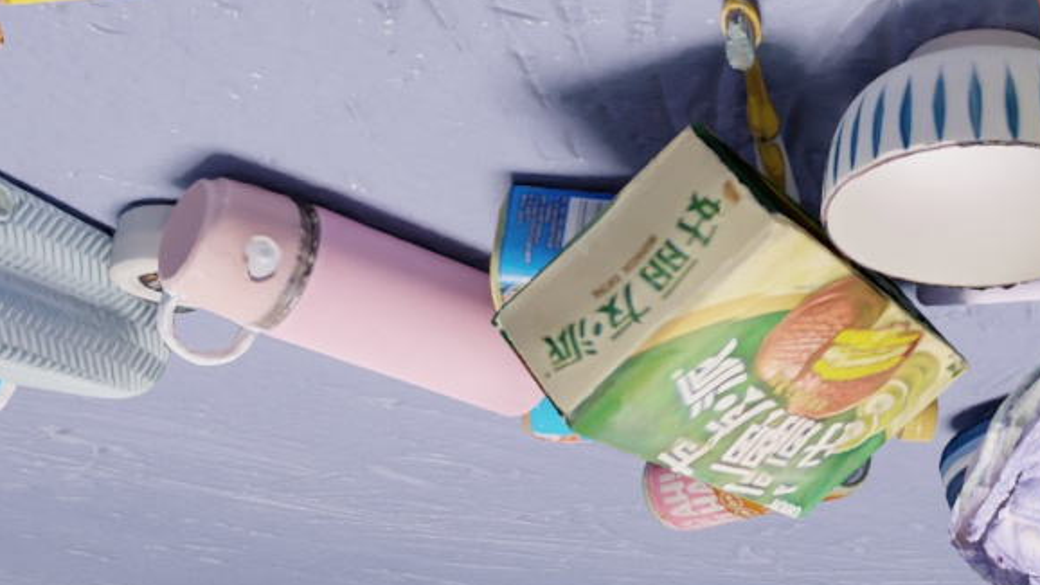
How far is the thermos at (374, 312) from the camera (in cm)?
79.6
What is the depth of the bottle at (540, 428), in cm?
87.9
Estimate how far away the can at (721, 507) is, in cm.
100.2
